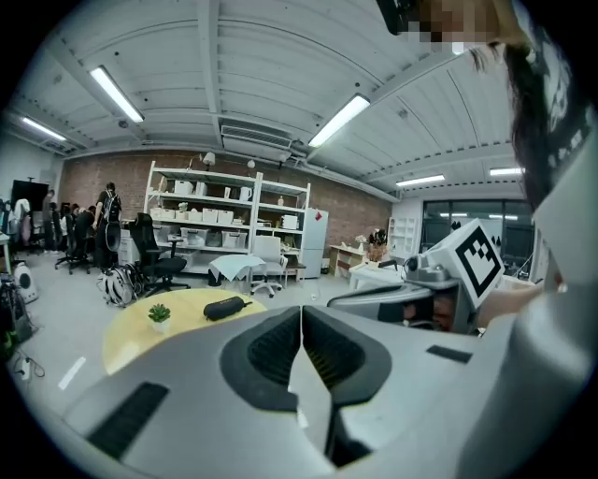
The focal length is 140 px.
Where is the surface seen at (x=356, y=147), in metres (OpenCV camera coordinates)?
(1.127, -1.830, 2.454)

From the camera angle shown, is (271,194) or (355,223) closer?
(271,194)

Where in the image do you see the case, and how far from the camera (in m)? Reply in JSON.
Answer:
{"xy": [226, 306], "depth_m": 0.445}

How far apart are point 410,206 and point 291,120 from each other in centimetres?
452.1

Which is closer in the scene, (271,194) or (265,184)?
(265,184)

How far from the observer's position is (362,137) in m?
2.10

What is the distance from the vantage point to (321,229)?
9.586 ft

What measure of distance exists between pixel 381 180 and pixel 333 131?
2.83 meters

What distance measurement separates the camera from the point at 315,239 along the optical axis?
9.470ft

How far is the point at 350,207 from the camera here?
12.740 ft

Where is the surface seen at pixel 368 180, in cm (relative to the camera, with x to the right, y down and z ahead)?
(187.1, -159.2, 350.6)

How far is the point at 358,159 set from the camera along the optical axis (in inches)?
114.44

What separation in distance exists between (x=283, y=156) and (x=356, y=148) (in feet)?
4.89

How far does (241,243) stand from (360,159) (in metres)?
3.12

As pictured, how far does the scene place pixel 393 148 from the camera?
7.134ft

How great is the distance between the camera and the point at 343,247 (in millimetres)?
3289

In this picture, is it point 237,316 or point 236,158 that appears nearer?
point 237,316

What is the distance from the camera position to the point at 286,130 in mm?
2037
